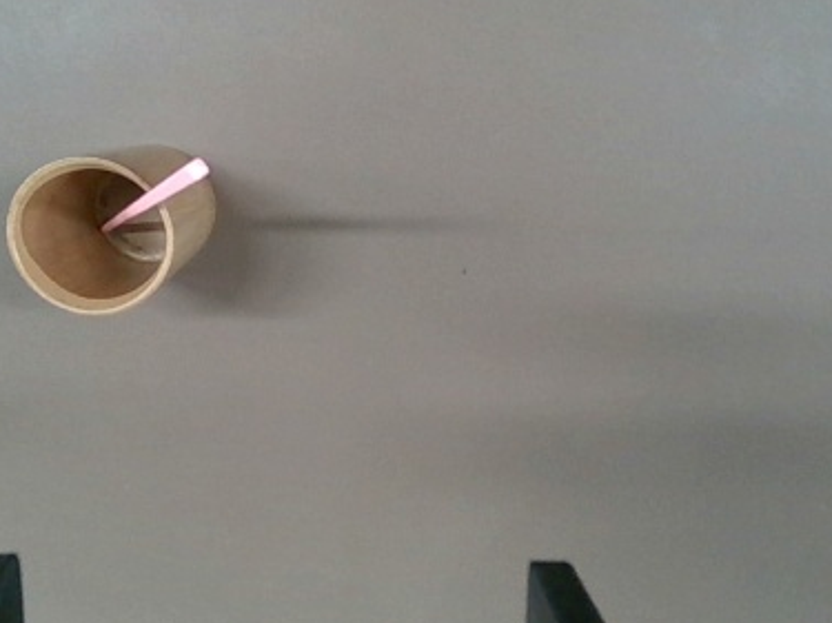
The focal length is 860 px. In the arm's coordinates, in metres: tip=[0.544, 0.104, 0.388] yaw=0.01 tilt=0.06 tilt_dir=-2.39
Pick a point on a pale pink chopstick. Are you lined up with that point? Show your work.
Pale pink chopstick: at (194, 169)
Where the gripper would land: (344, 266)
Gap right in the picture ≈ -0.078 m
Gap up in the picture ≈ 0.065 m
Picture right, in the arm's axes = (cos(yaw), sin(yaw)) = (cos(0.01), sin(0.01)) = (1.000, 0.010)
Picture up, in the arm's axes = (-sin(yaw), cos(yaw)) = (-0.010, 1.000)
Move = gap right · picture right + gap up · picture up = -0.078 · (1.000, 0.010) + 0.065 · (-0.010, 1.000) = (-0.079, 0.064) m
New position = tip + move = (0.544, 0.104) + (-0.079, 0.064) = (0.465, 0.168) m
Length of the move = √((-0.079)² + 0.064²) = 0.102 m
Lined up (within 0.02 m)? 0.102 ≥ 0.02, so no
